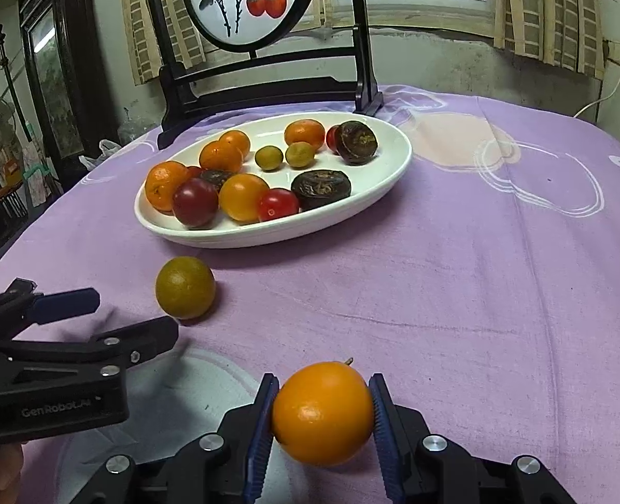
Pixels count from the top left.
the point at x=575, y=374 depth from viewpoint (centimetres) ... 11.3
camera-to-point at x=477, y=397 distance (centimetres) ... 12.2
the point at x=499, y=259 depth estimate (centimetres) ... 18.5
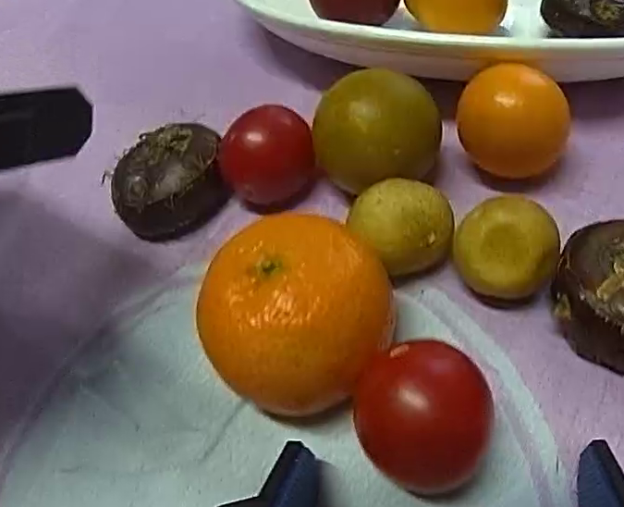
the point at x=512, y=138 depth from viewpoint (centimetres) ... 15.2
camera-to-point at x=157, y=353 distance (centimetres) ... 15.3
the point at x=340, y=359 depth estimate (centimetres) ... 11.4
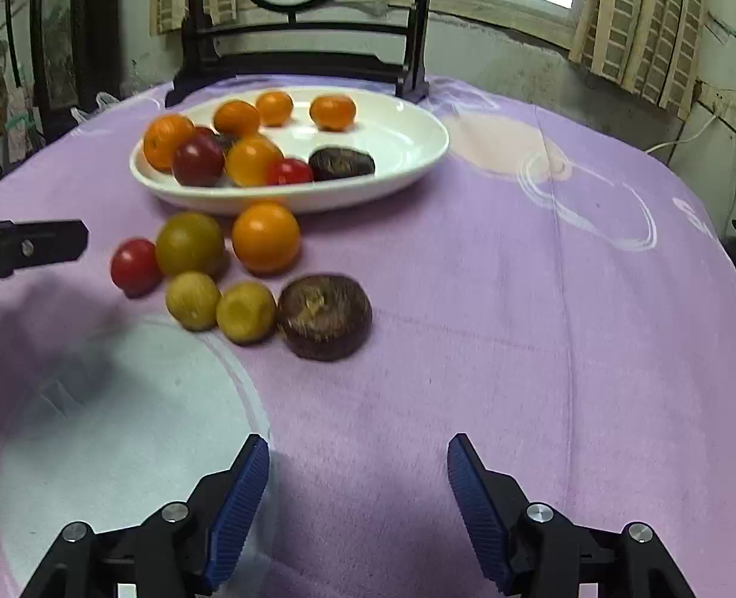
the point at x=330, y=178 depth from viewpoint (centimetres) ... 21.7
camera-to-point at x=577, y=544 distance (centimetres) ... 5.6
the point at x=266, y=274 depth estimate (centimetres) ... 18.8
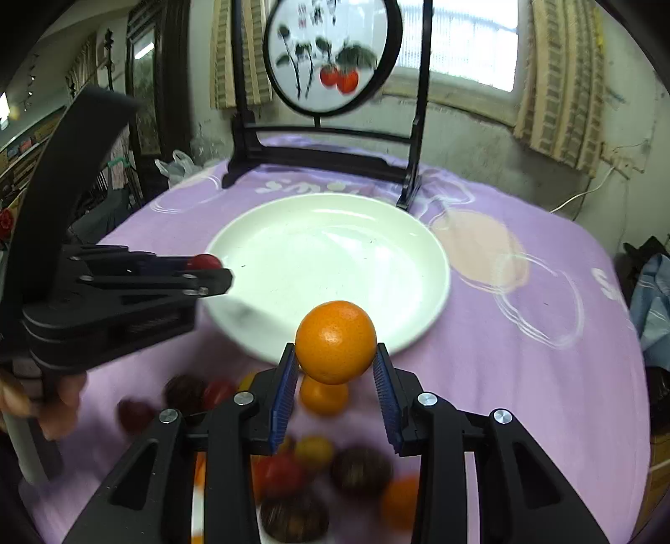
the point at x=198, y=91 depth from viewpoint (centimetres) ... 100.7
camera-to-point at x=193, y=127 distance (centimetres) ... 118.6
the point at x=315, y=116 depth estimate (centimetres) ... 36.4
